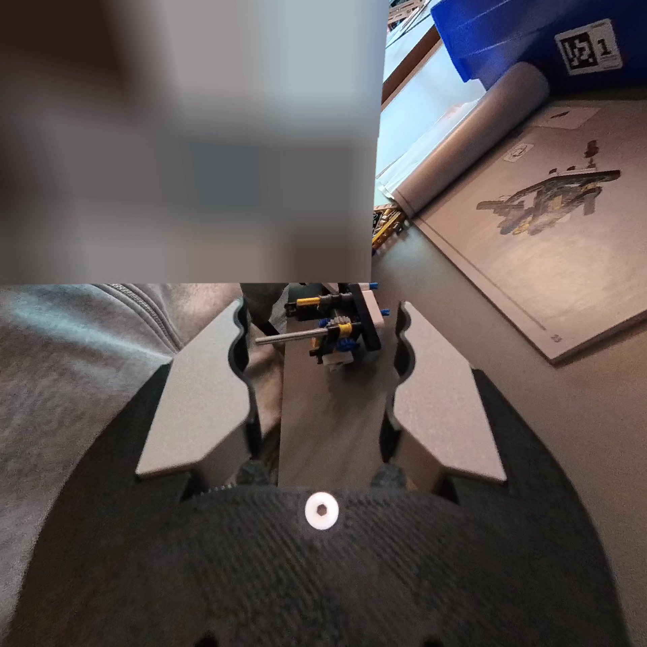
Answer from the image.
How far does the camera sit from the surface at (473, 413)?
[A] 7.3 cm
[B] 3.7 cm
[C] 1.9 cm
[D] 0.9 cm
A
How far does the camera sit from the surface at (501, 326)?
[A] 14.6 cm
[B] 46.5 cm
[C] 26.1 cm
A
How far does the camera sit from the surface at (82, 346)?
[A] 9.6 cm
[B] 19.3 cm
B
